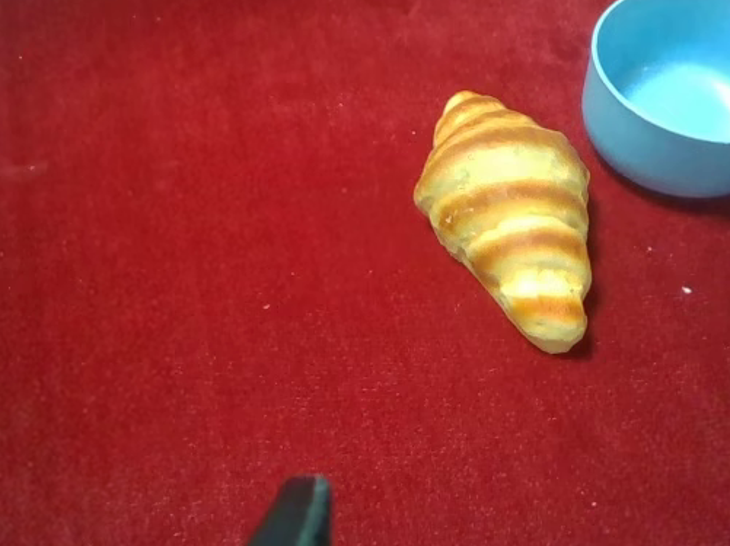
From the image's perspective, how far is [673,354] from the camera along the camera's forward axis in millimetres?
383

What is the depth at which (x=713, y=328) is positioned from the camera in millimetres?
391

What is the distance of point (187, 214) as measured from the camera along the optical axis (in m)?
0.42

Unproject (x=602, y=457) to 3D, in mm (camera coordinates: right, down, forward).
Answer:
(95, 74, 358)

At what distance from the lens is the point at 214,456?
0.35 metres

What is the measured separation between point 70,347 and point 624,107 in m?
0.26

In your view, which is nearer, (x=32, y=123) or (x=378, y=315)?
(x=378, y=315)

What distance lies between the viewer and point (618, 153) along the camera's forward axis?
0.41m

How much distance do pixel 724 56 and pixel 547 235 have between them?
6.41 inches

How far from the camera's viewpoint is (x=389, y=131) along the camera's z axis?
45.0 centimetres

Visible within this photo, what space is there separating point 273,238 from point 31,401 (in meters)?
0.12

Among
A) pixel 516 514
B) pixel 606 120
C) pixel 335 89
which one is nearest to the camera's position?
pixel 516 514

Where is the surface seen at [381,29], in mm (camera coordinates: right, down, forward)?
(9, -136, 493)

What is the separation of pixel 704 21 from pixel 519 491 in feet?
0.85

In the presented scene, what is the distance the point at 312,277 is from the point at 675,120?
0.20 meters

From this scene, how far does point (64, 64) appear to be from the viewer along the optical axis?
47.3cm

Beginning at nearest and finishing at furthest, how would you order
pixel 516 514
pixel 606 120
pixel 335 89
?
pixel 516 514 < pixel 606 120 < pixel 335 89

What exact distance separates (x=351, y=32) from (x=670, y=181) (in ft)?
0.63

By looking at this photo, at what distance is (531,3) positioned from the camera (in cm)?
50.7

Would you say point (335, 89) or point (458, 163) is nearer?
point (458, 163)

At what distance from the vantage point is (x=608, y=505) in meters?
0.35

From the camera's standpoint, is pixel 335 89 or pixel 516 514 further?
pixel 335 89

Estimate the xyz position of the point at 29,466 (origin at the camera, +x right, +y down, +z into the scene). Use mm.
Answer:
(-131, 75, 351)
